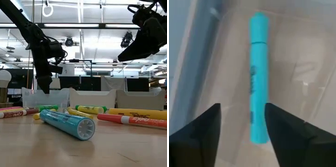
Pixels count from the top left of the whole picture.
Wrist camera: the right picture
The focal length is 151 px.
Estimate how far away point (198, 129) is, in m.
0.067
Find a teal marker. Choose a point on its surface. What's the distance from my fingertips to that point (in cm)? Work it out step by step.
Where the fingertips would meet: at (244, 111), depth ≈ 11.0 cm
Teal marker: at (257, 79), depth ≈ 12.3 cm
Forward = object depth - fingertip depth = 12.3 - 11.0 = 1.3 cm
Right of the fingertips ≈ 1.2 cm
Down from the fingertips ≈ -2.3 cm
Total distance = sqrt(forward^2 + right^2 + down^2) = sqrt(1.3^2 + 1.2^2 + (-2.3)^2) = 2.9 cm
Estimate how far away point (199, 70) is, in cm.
15.7
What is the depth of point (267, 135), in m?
0.117
